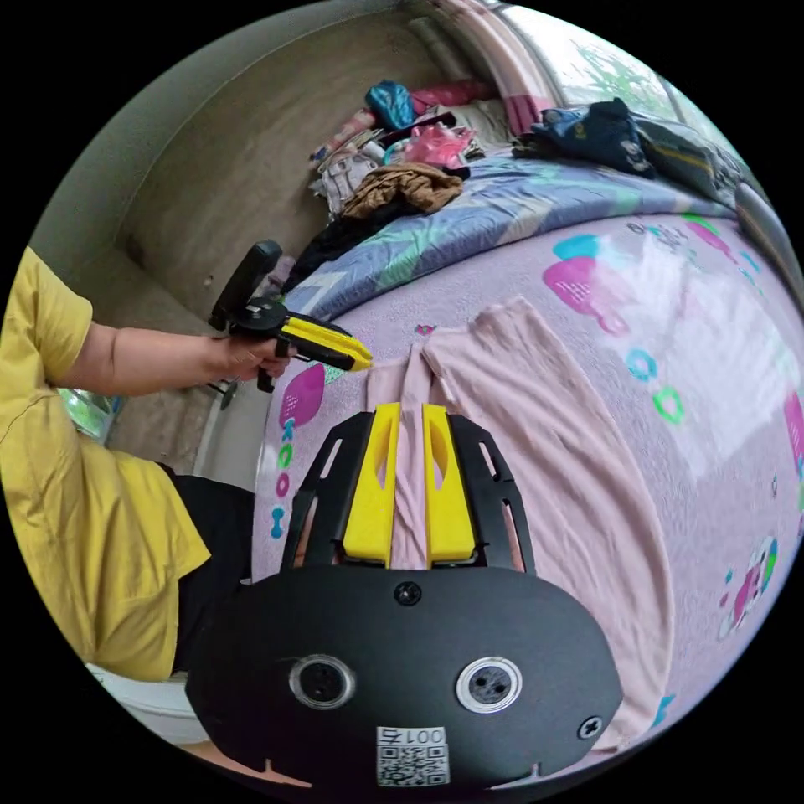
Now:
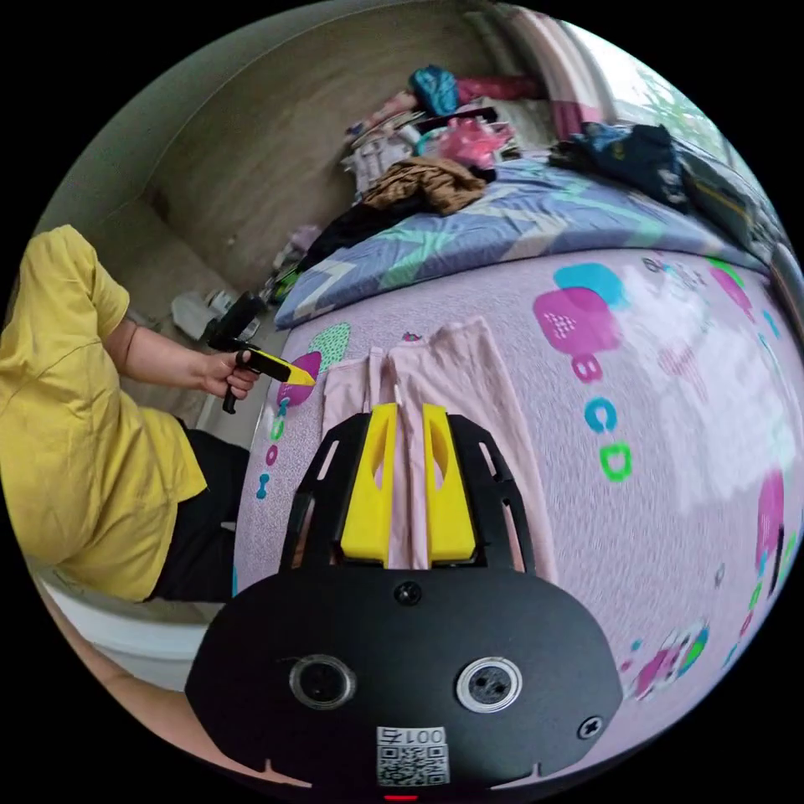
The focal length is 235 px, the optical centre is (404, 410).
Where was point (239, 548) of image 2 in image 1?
hidden
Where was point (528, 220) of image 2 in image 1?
[515, 204]
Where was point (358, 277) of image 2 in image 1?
[352, 282]
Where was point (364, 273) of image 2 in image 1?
[358, 277]
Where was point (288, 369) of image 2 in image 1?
moved
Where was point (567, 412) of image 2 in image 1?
[611, 368]
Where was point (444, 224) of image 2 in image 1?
[431, 221]
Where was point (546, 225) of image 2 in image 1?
[534, 206]
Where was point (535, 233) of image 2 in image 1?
[526, 213]
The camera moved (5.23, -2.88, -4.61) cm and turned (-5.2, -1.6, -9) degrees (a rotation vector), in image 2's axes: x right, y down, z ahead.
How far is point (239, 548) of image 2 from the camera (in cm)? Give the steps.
Same point in image 1: hidden, so can't triangulate
Estimated depth ≈ 33.3 cm
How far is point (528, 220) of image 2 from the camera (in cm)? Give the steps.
Same point in image 1: (515, 204)
Lens distortion: too large to triangulate
Estimated depth ≈ 34.7 cm
